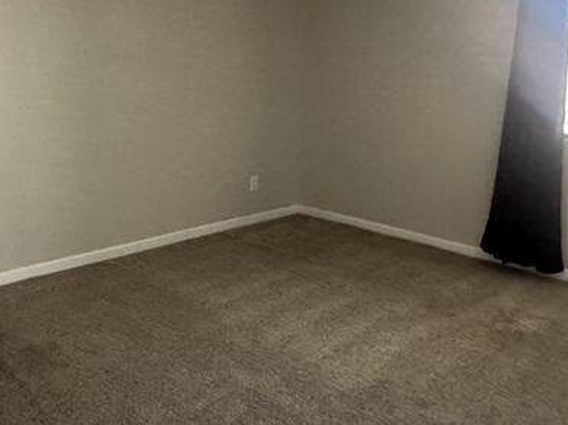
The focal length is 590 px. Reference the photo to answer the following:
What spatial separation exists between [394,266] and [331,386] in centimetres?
154

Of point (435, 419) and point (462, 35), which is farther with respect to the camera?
point (462, 35)

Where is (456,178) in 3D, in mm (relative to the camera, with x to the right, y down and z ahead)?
(1185, -245, 4147)

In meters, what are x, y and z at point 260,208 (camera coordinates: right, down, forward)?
(-0.20, -0.04, 4.81)

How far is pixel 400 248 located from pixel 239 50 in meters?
1.86

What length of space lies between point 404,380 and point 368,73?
8.48ft

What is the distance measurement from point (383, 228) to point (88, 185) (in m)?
2.23

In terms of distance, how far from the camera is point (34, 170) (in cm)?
333

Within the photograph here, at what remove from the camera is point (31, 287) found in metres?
3.30

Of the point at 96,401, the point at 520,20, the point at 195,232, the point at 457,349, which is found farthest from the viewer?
the point at 195,232

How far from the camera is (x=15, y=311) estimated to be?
2986 millimetres

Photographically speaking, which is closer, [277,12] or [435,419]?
[435,419]

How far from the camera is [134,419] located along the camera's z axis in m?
2.19

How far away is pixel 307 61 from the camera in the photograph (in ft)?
15.8

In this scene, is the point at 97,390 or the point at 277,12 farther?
the point at 277,12

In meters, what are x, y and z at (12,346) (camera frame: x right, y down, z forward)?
(-1.23, 0.61, 2.64)

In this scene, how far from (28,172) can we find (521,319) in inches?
111

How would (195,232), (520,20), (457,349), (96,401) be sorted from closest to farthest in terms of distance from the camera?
1. (96,401)
2. (457,349)
3. (520,20)
4. (195,232)

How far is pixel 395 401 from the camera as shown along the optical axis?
241 cm

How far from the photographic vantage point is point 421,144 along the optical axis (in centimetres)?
427

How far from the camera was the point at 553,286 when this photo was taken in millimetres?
3682

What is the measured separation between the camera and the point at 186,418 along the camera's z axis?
2.22 meters

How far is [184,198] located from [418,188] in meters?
1.70
